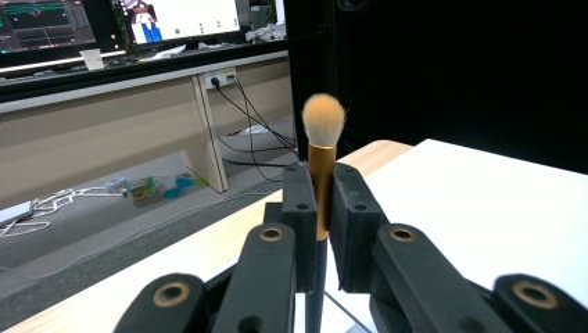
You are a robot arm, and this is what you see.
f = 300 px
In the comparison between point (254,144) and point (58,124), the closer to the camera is point (58,124).
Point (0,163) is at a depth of 1.14 meters.
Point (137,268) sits 0.34 meters from the camera.
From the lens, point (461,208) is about 0.34 meters away.
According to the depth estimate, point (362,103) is 1.36 meters from the camera.
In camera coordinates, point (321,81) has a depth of 1.39 meters.
